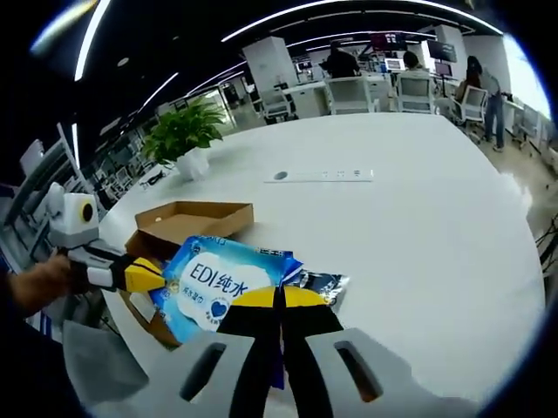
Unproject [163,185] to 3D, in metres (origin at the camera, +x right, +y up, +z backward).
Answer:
(-0.664, 0.126, -0.897)

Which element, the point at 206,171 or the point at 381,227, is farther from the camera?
the point at 206,171

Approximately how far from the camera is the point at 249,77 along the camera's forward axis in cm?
477.9

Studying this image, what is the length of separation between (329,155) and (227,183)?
1.122 feet

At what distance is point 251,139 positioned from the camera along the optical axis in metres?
0.91

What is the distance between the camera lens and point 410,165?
0.38 m

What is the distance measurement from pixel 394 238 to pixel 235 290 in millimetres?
259

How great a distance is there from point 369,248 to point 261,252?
7.67 inches

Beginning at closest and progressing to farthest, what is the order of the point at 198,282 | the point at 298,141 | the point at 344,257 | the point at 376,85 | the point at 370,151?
the point at 198,282 → the point at 344,257 → the point at 370,151 → the point at 298,141 → the point at 376,85

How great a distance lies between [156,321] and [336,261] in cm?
28.7

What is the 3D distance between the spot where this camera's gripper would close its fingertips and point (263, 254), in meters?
0.04

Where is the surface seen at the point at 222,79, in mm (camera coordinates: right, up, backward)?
(-1928, 4316, -4919)

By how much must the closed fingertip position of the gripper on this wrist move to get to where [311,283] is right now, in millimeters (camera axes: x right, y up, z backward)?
(36, -58, -124)

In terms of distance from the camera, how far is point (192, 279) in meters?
0.16

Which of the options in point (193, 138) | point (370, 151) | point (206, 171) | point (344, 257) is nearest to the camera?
point (344, 257)

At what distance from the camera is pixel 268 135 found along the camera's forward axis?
87.7cm

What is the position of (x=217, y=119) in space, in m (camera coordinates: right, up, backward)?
(-0.255, 0.358, -0.663)

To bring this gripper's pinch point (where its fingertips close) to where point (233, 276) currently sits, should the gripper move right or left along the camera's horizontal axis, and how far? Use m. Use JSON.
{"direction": "left", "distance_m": 0.053}

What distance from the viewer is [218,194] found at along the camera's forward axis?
1.848 feet

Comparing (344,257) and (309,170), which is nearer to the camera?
(344,257)

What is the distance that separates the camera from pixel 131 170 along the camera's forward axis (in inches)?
177.67

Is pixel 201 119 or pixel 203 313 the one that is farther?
pixel 201 119

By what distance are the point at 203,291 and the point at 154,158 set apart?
0.79 m

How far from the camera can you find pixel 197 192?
63.4 cm

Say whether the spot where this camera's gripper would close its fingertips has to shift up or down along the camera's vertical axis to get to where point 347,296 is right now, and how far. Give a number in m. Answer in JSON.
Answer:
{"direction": "down", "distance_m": 0.069}

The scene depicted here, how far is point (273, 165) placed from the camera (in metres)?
0.59

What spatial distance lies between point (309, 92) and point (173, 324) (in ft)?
10.45
